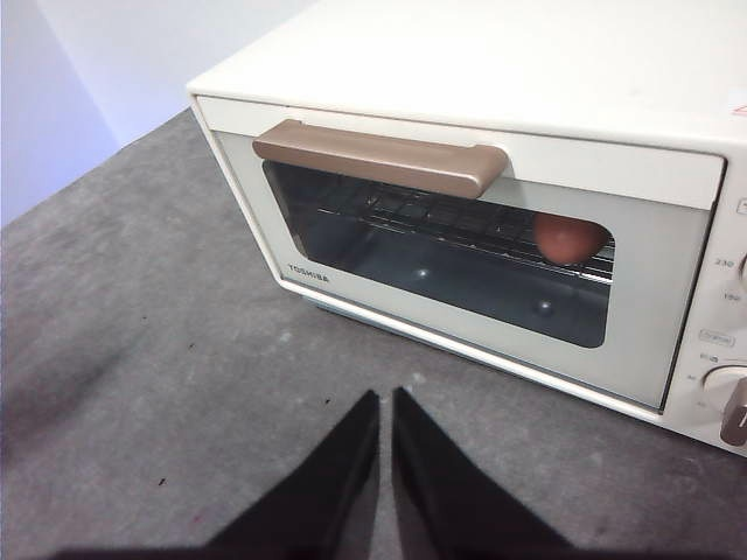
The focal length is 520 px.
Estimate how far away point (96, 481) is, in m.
0.37
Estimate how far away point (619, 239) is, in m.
0.23
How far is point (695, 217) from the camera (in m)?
0.20
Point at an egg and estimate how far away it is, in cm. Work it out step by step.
Location: (566, 239)
Edges: (535, 235), (601, 247)
Size in the image = sqrt((601 - 535)**2 + (247 - 235)**2) = 67 px
Actual size ~ 3.2 cm
Depth = focal length * actual size / size in the image = 520 * 3.2 / 67 = 24.8 cm
